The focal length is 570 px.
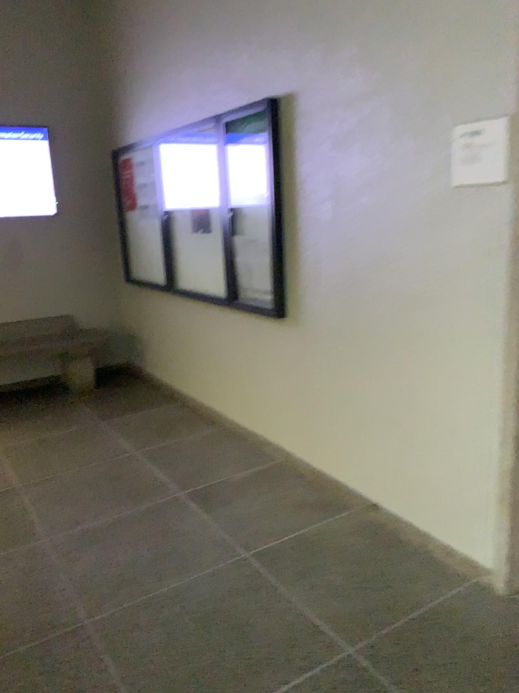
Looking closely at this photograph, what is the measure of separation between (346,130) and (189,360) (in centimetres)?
232

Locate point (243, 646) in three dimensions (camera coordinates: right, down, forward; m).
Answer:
(-0.05, 1.05, 1.95)

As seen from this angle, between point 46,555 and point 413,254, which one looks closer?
point 413,254

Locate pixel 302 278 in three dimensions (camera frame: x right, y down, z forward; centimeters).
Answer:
(23, -31, 299)

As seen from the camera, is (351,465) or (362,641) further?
(351,465)

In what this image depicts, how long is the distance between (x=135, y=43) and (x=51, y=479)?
3.26 m

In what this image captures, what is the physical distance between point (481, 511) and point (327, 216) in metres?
1.45

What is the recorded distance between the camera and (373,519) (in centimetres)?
269

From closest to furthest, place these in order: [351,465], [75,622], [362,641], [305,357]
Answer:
[362,641], [75,622], [351,465], [305,357]

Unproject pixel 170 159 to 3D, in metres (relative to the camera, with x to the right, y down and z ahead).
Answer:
(-0.63, -1.27, 4.09)

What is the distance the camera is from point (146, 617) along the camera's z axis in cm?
212

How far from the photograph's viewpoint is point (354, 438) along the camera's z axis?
9.25 feet

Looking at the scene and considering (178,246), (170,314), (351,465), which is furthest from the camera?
(170,314)

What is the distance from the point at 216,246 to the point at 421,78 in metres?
1.85

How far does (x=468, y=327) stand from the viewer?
6.98ft

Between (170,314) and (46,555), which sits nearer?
(46,555)

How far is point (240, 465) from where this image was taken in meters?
3.34

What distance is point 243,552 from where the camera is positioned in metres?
2.48

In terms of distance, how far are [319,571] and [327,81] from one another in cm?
211

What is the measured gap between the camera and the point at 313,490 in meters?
3.00

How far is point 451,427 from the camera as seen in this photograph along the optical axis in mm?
2271

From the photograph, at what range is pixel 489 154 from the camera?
1935 mm

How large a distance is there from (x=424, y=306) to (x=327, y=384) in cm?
81
